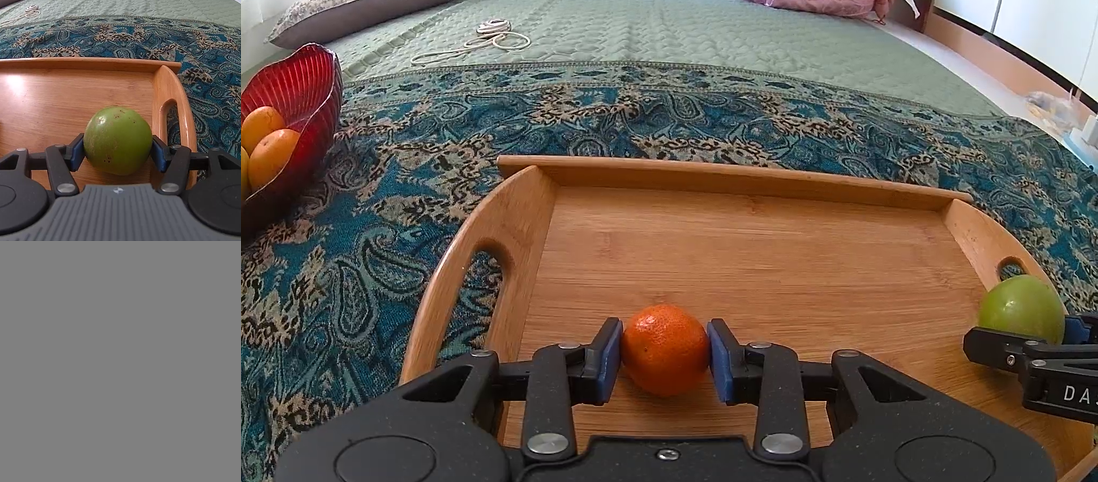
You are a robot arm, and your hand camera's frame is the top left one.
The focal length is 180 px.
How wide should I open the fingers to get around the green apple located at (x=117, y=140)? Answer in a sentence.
A grasp on the green apple located at (x=117, y=140) requires a jaw opening of about 0.046 meters.
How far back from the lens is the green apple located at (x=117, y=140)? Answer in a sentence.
The range from the camera to the green apple located at (x=117, y=140) is 0.107 meters.
